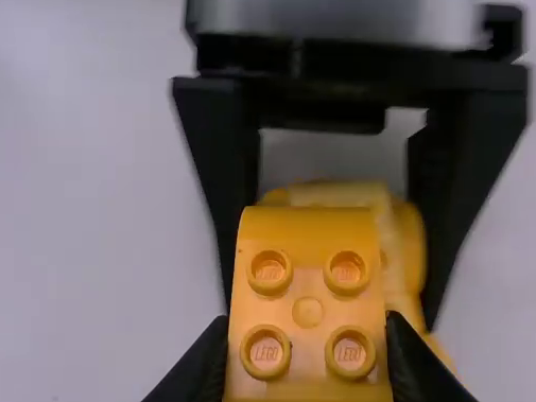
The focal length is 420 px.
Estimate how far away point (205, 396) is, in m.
0.071
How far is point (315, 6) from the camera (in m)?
0.072
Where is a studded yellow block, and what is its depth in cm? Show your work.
Pixel: (306, 361)
Edge pixels: (230, 320), (384, 320)
Size in the image = 384 − 230 = 154 px
Actual size ≈ 3.2 cm
Depth = focal length × actual size / size in the image = 420 × 3.2 / 154 = 8.7 cm
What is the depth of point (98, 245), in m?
0.163
